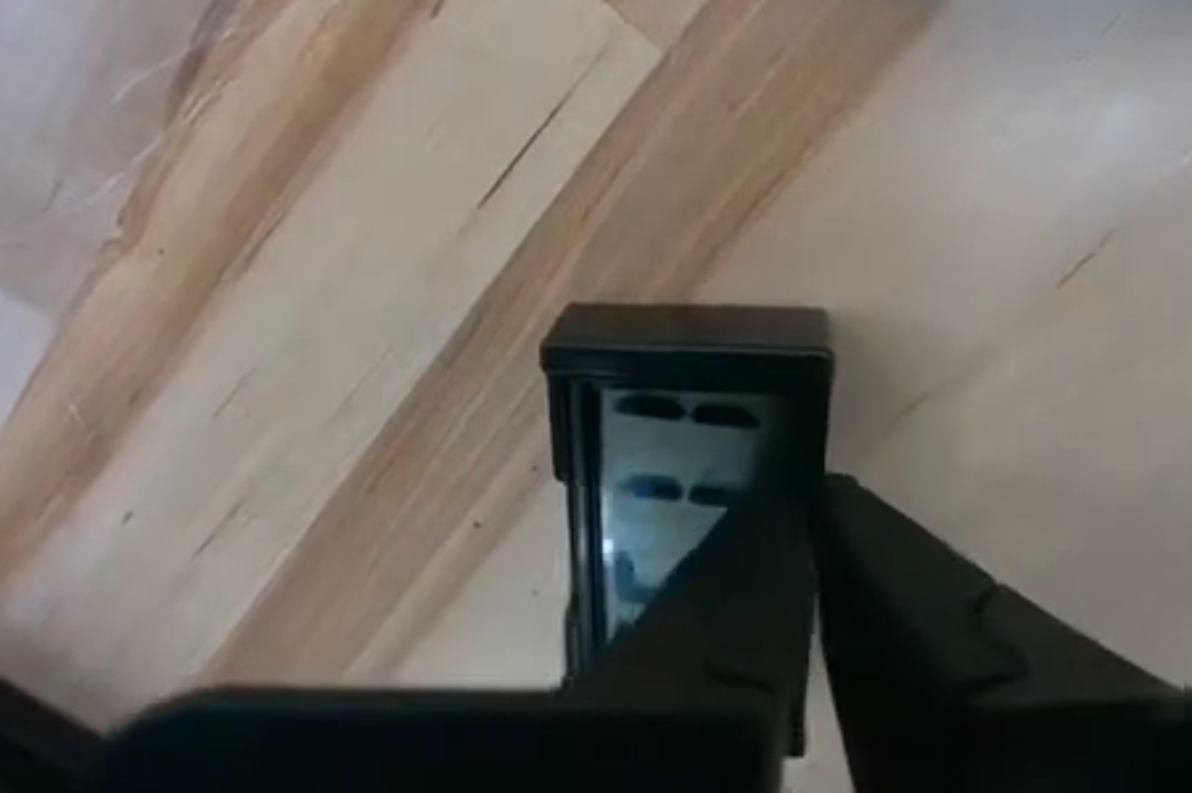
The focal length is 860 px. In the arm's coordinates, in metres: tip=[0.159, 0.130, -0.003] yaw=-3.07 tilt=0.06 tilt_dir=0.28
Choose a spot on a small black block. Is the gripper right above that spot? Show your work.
Small black block: pixel (680, 440)
Going straight down, the gripper lands at: (804, 473)
Gap right in the image ≈ -0.014 m
Gap up in the image ≈ 0.014 m
Image right, in the arm's axes = (cos(yaw), sin(yaw)) = (cos(-3.07), sin(-3.07)) = (-0.997, -0.072)
Image up, in the arm's axes = (-sin(yaw), cos(yaw)) = (0.072, -0.997)
Move = gap right × image right + gap up × image up = -0.014 × (-0.997, -0.072) + 0.014 × (0.072, -0.997) = (0.015, -0.013) m
New position = tip + move = (0.159, 0.130) + (0.015, -0.013) = (0.174, 0.117) m
Distance to move = √(0.015² + (-0.013)²) = 0.01985 m
Lined up (within 0.02 m)? 0.01985 < 0.02, so yes
